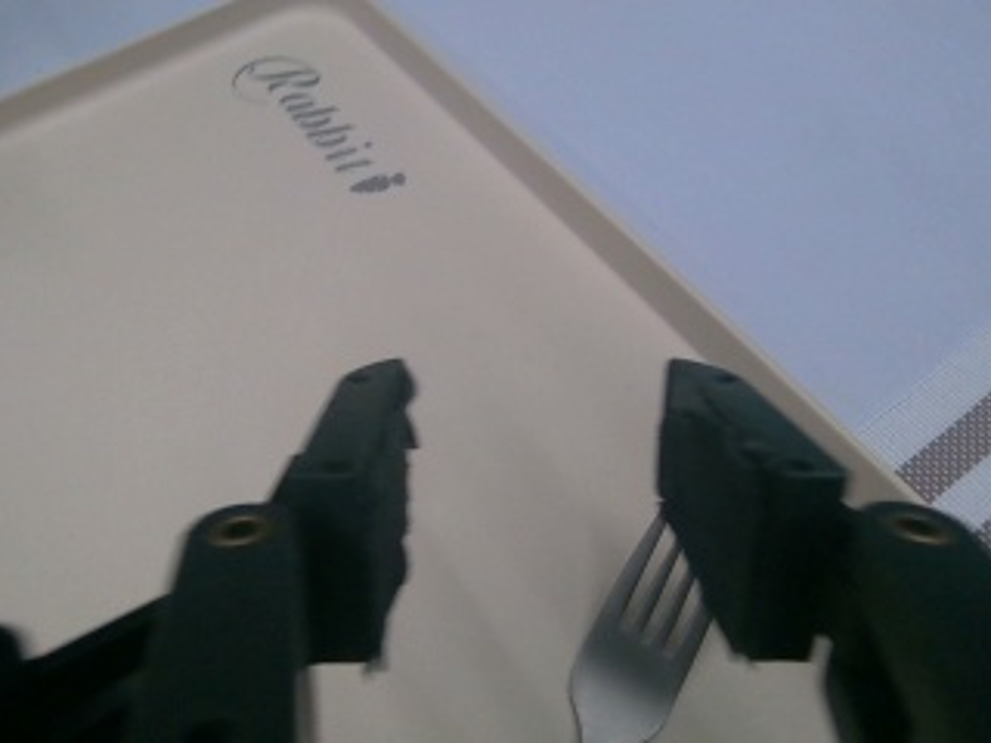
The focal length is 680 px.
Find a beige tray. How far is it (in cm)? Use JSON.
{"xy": [119, 270], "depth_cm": 23.2}
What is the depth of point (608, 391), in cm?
19.8
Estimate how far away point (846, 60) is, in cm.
27.3
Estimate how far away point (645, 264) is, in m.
0.21
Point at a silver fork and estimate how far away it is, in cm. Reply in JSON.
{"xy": [651, 623], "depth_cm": 16.6}
